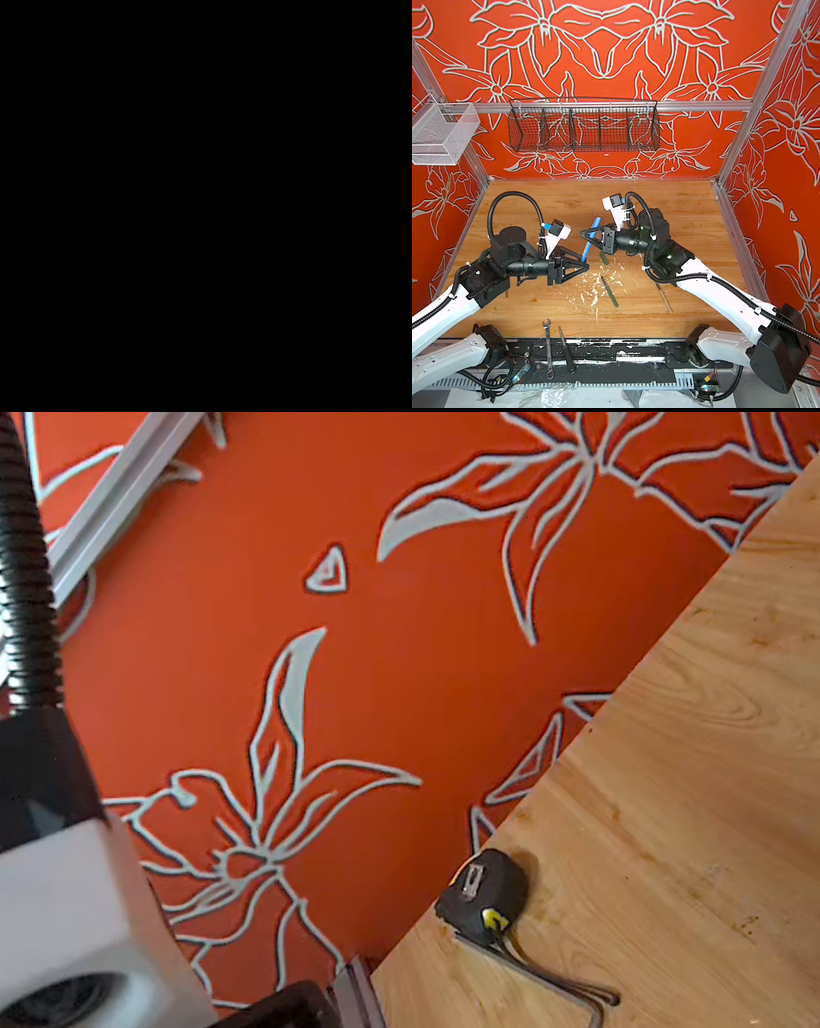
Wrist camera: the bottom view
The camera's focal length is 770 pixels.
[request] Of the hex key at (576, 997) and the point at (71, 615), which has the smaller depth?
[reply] The hex key at (576, 997).
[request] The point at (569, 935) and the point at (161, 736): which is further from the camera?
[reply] The point at (161, 736).
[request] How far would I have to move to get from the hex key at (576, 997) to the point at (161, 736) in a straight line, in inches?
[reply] 15.5 inches.
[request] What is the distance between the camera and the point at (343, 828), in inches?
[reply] 28.6 inches.
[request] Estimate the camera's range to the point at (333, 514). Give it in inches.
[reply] 25.6 inches.
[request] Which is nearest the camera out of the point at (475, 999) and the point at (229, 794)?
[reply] The point at (475, 999).
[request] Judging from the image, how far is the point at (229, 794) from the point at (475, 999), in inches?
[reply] 10.7 inches.
